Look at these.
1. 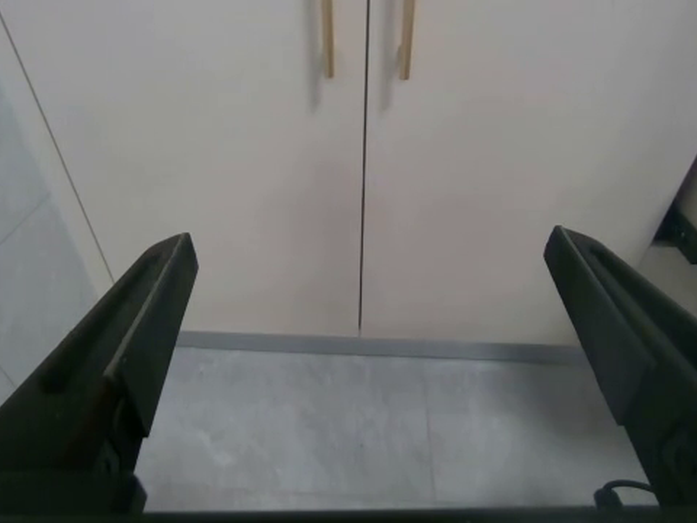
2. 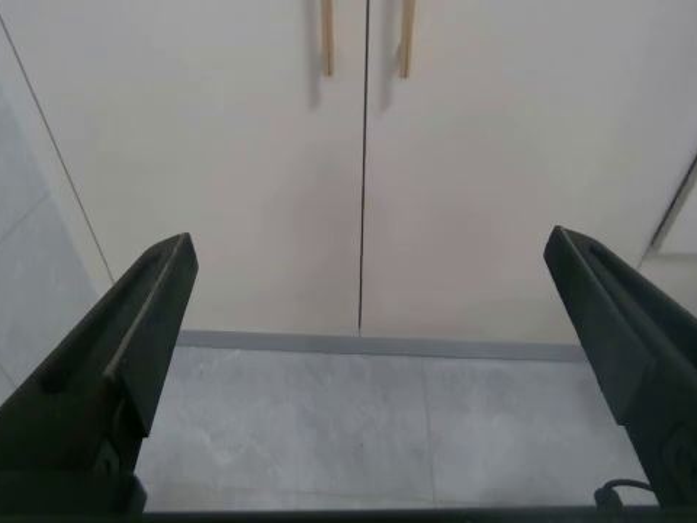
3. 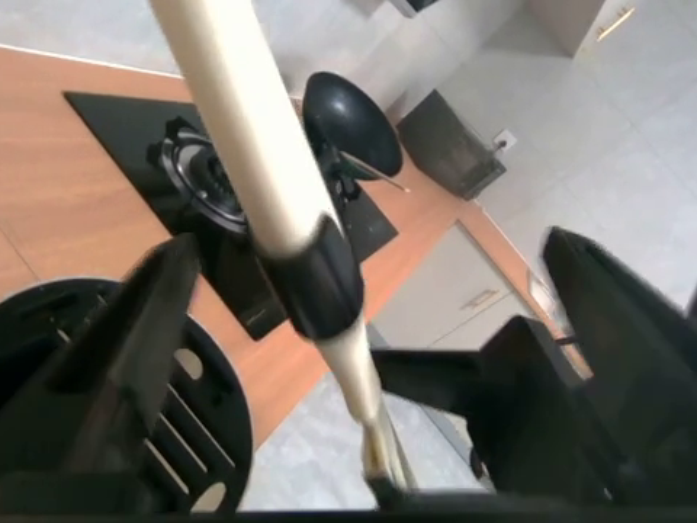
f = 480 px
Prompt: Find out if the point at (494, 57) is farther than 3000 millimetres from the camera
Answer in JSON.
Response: {"value": false}

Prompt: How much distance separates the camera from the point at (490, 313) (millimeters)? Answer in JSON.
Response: {"value_mm": 2066}

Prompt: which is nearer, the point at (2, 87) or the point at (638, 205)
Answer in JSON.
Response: {"value": "point at (2, 87)"}

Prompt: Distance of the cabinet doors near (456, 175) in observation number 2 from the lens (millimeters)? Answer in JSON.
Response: {"value_mm": 646}

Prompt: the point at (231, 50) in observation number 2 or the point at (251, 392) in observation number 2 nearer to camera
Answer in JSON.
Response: {"value": "point at (231, 50) in observation number 2"}

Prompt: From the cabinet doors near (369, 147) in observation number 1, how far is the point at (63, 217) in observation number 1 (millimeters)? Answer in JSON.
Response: {"value_mm": 474}

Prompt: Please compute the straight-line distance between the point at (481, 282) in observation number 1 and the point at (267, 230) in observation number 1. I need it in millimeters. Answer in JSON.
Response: {"value_mm": 357}

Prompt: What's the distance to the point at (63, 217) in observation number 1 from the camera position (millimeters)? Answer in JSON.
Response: {"value_mm": 702}

